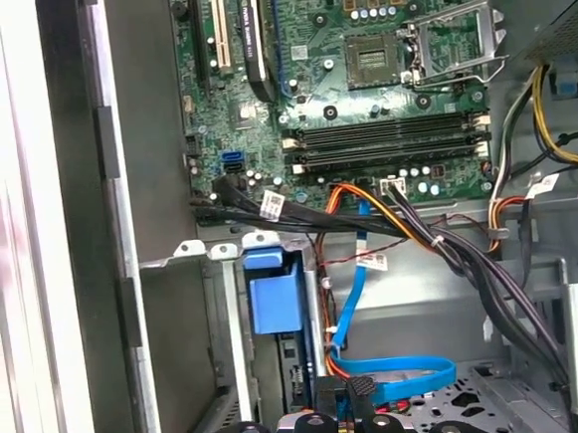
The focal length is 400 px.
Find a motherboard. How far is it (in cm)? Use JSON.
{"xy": [310, 95], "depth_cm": 32.0}
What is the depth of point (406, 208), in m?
0.27
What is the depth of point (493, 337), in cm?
28.3
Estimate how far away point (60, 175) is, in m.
0.17
